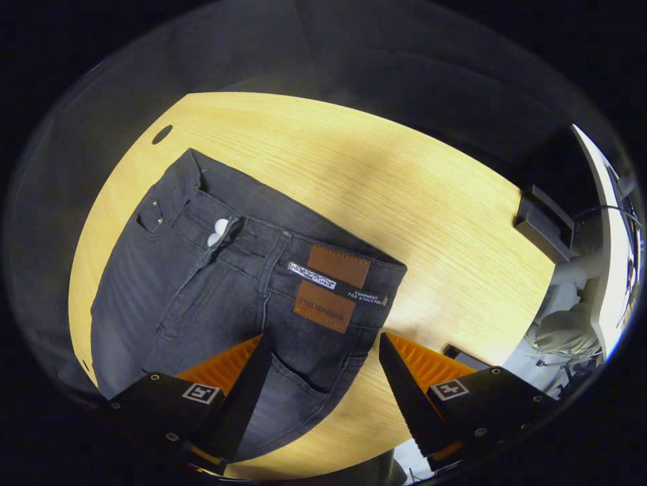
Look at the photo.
how far between pixel (386, 129) and the wooden table seen at (399, 190)
~93 mm
Estimate how far from the lens pixel (317, 278) is.
The depth is 150 mm.
Give me the depth of the wooden table seen at (399, 190).
Roughly 177 mm.
